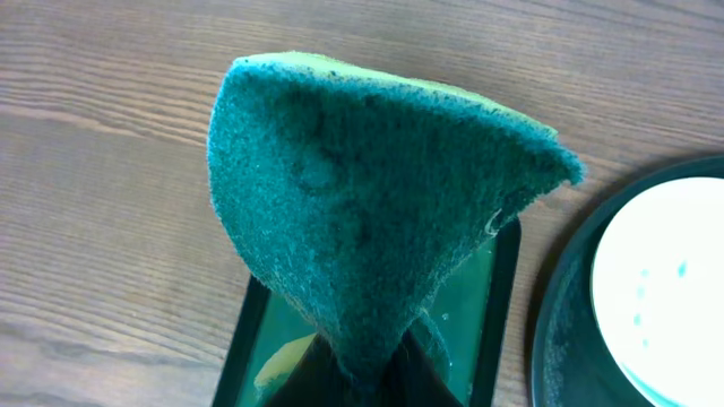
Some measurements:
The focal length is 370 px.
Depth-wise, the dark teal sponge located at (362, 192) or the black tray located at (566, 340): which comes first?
dark teal sponge
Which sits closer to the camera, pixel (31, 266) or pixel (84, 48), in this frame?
pixel (31, 266)
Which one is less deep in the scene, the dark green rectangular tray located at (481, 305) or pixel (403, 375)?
pixel (403, 375)
